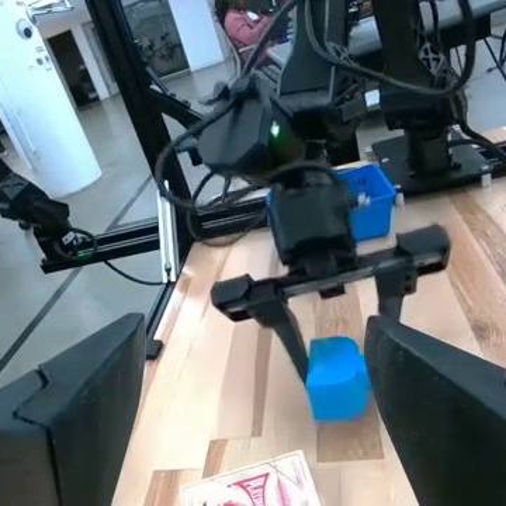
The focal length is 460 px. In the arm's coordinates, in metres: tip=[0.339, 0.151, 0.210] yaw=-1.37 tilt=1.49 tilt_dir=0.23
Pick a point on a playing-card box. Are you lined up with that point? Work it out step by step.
Playing-card box: at (271, 484)
Where the gripper would land if it went straight down: below the picture
Gap right in the picture ≈ -0.038 m
Gap up in the picture ≈ 0.118 m
Picture right, in the arm's axes = (cos(yaw), sin(yaw)) = (cos(-1.37), sin(-1.37)) = (0.199, -0.980)
Picture up, in the arm's axes = (-sin(yaw), cos(yaw)) = (0.980, 0.199)
Move = gap right × picture right + gap up × picture up = -0.038 × (0.199, -0.980) + 0.118 × (0.980, 0.199) = (0.108, 0.061) m
New position = tip + move = (0.339, 0.151) + (0.108, 0.061) = (0.447, 0.212) m
Distance to move = √(0.108² + 0.061²) = 0.124 m
Lined up (within 0.02 m)? 0.124 ≥ 0.02, so no
